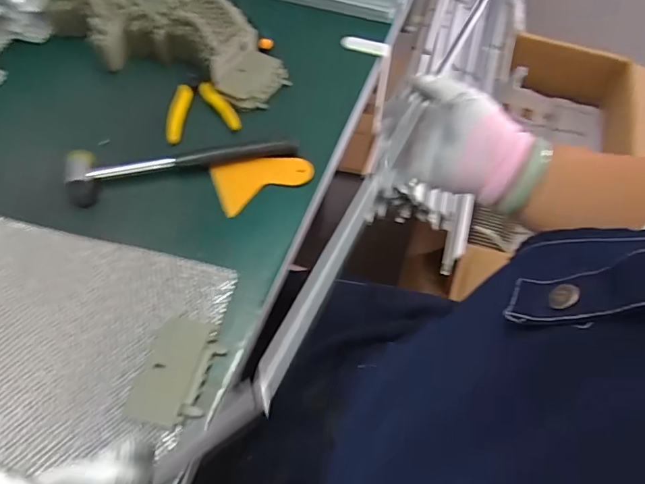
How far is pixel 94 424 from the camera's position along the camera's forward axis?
0.353 meters

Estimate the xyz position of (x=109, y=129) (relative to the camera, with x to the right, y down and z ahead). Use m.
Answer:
(-0.310, -0.164, 0.670)

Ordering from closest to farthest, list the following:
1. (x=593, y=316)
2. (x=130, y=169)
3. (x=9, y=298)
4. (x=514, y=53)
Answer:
(x=593, y=316), (x=9, y=298), (x=130, y=169), (x=514, y=53)

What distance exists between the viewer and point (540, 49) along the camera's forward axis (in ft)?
3.189

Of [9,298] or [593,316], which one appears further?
[9,298]

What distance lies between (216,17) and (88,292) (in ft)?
1.159

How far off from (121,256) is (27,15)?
1.243ft

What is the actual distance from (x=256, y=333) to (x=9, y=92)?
50.3cm

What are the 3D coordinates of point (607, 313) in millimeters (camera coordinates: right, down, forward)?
(119, 30, 192)

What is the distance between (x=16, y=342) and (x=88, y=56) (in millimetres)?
402

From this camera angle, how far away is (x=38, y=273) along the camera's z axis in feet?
1.408

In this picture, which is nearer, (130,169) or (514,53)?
(130,169)

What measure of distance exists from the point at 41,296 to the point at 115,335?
0.088 metres

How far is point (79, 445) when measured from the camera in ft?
1.120

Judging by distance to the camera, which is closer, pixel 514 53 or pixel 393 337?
pixel 393 337

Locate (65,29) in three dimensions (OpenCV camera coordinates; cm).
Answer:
(-33.2, -27.5, 59.5)

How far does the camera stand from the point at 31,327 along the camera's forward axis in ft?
1.326

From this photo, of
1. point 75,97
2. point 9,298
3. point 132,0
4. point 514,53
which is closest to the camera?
point 9,298

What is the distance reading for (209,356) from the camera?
381 mm

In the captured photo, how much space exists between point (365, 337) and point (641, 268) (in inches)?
11.63

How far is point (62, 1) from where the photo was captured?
0.575 metres

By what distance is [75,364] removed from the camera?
1.257 ft

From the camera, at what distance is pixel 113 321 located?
403 mm
